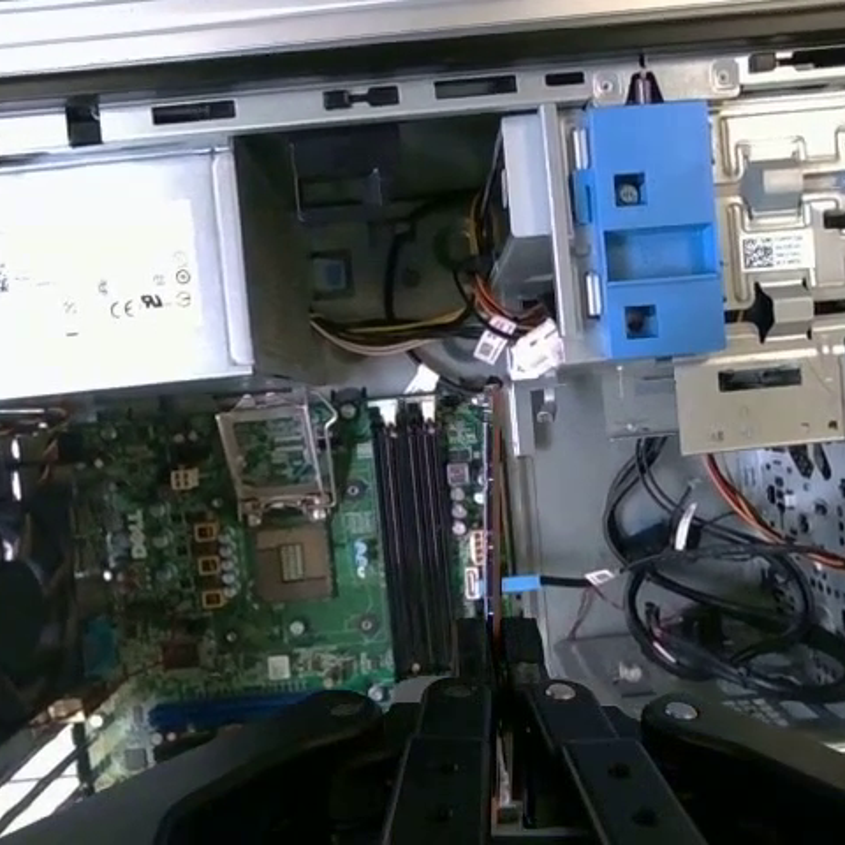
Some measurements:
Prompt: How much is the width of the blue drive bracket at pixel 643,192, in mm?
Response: The breadth of the blue drive bracket at pixel 643,192 is about 41 millimetres.

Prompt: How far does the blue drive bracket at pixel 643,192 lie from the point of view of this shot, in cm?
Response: In camera coordinates, the blue drive bracket at pixel 643,192 has a depth of 22.7 centimetres.

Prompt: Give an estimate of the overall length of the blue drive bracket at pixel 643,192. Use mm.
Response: In real life, the blue drive bracket at pixel 643,192 is about 81 millimetres long.

